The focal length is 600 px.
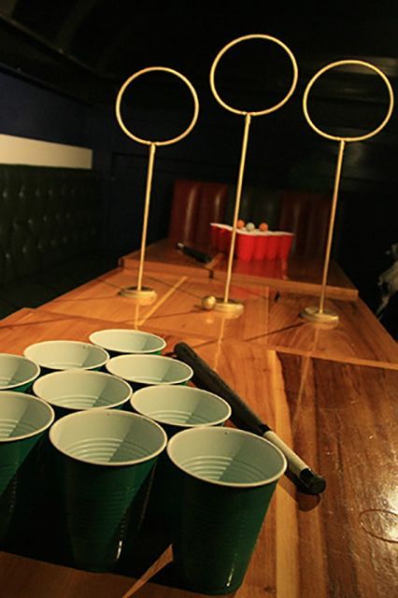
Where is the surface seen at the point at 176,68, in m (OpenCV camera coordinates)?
(-0.18, -1.80, 4.70)

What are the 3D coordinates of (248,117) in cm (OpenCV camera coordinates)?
(14, -51, 168)

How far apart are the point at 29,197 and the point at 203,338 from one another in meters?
2.39

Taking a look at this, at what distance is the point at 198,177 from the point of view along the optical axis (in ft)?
16.2

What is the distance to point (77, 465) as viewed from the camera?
1.87 feet

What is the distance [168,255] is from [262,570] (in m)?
2.13

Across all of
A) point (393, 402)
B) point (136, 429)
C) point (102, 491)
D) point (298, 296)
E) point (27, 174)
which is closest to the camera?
point (102, 491)

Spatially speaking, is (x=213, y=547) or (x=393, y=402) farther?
(x=393, y=402)

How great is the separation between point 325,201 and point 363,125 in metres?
0.87

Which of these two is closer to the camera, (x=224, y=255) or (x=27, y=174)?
(x=224, y=255)

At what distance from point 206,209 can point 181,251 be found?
157cm

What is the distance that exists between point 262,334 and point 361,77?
361 centimetres

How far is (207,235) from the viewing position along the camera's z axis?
4254mm

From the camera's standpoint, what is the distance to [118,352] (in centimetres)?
100

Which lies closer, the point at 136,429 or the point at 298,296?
the point at 136,429

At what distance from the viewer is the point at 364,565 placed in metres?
0.66

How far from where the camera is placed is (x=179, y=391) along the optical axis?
795 mm

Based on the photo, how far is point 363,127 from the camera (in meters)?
4.71

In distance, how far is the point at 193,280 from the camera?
225 cm

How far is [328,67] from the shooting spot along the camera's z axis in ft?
5.56

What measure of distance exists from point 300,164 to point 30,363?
425 centimetres

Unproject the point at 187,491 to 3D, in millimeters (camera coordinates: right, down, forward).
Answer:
(-11, 185, 580)

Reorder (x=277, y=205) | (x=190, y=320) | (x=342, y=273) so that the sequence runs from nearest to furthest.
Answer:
1. (x=190, y=320)
2. (x=342, y=273)
3. (x=277, y=205)
